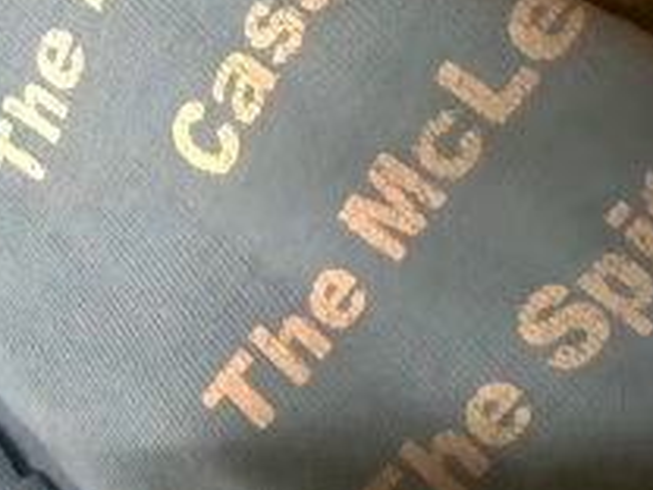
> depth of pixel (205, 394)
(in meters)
about 0.113m
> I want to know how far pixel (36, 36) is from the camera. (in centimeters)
about 11.0cm
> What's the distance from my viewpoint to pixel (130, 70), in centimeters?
about 10.7cm
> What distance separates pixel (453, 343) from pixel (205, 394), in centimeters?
about 2.8cm
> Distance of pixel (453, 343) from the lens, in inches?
about 4.1in
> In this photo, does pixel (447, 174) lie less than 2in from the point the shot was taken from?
no
